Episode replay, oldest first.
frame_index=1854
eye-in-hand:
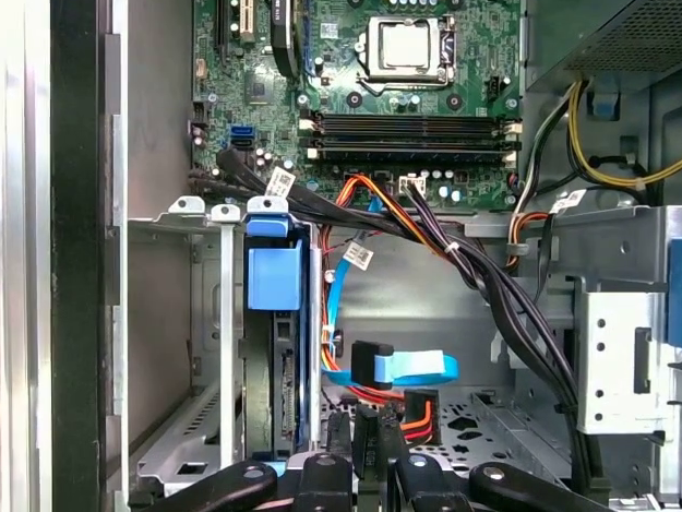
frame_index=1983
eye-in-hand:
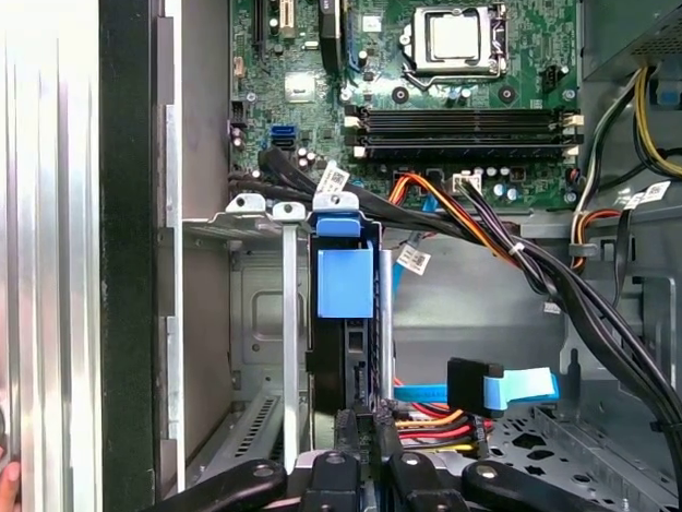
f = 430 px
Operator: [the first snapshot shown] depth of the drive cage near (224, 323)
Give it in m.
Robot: approx. 0.186m
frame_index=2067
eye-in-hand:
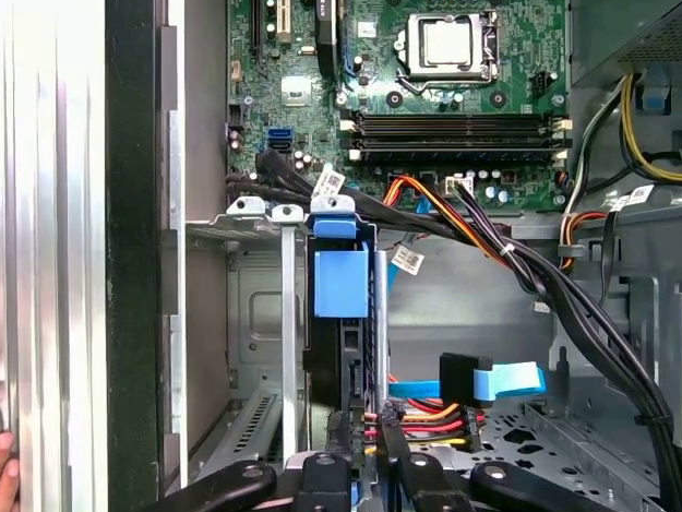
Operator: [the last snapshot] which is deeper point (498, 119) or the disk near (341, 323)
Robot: point (498, 119)
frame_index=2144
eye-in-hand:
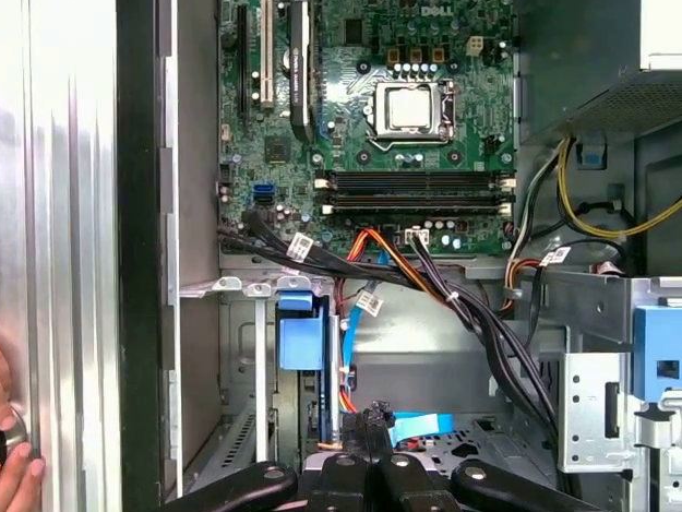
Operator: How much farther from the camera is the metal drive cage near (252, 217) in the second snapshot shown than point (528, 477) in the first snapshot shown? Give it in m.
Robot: 0.072m
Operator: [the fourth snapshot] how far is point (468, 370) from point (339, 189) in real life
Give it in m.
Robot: approx. 0.194m
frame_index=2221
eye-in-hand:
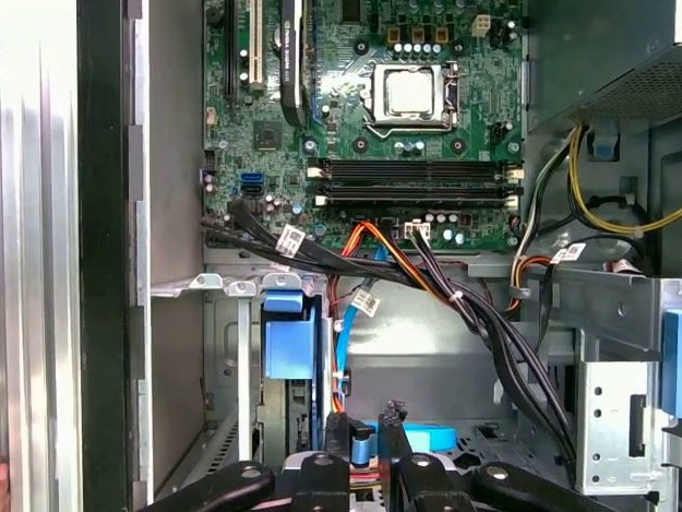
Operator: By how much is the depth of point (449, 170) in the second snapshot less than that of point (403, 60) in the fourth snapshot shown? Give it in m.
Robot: 0.060m
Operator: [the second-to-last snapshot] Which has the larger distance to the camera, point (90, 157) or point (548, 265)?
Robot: point (90, 157)
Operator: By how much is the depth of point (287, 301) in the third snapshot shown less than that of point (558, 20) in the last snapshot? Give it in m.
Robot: 0.124m
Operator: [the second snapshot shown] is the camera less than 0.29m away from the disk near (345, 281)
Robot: yes
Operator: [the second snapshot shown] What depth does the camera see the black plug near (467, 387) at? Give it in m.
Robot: approx. 0.125m
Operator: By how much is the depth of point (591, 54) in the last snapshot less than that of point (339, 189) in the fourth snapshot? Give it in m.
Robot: 0.093m
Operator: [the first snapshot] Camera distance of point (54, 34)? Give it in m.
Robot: approx. 0.163m
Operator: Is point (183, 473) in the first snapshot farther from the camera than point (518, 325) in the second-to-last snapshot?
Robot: no
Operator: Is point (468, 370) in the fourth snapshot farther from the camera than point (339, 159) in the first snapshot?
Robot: yes
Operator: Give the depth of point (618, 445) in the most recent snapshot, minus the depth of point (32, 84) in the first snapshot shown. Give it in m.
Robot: -0.142m
